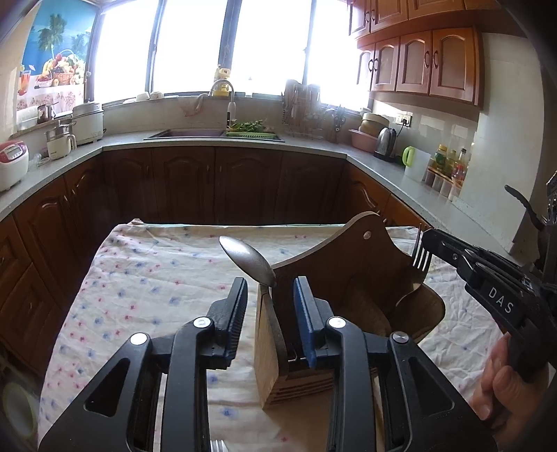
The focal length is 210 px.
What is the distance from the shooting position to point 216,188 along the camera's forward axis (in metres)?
1.147

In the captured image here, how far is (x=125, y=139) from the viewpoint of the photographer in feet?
3.426

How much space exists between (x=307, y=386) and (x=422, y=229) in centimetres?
65.1

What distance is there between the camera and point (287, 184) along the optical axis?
1178 mm

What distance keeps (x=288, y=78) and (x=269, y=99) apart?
0.218 metres

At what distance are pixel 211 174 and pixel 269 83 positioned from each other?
99.7 cm

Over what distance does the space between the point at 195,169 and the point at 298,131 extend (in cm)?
76.6

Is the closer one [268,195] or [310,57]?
[268,195]

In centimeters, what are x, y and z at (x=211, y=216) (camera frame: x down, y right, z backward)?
(-7.2, -33.2, -123.7)

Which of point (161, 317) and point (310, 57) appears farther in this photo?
point (310, 57)

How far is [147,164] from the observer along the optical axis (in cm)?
101.4

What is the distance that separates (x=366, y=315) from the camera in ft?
0.418

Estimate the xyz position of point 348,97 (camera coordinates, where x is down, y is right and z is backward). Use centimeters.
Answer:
(-114.4, 71.1, -153.6)

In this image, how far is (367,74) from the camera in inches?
45.32

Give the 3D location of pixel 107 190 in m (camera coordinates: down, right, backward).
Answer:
(-0.235, -0.990, -1.046)

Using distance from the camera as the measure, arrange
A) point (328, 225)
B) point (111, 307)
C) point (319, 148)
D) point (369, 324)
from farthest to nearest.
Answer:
point (319, 148), point (328, 225), point (111, 307), point (369, 324)

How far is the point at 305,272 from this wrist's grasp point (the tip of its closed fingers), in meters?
0.028

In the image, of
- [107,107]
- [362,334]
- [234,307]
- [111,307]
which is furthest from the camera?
[107,107]

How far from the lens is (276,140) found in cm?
110.8

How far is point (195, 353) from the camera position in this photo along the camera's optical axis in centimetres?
6.1

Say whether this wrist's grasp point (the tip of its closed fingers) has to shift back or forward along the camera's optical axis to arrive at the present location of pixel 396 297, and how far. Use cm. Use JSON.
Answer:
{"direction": "forward", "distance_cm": 3.3}

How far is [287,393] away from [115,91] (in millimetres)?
2267

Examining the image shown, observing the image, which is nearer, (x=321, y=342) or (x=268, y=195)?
(x=321, y=342)

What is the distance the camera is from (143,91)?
1339mm

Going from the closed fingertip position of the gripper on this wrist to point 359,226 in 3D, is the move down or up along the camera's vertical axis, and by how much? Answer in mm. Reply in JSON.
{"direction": "up", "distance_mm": 36}

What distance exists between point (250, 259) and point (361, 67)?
182.8cm

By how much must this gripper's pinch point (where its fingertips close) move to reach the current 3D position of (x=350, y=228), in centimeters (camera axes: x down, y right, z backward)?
(-3.5, 5.4, -0.4)
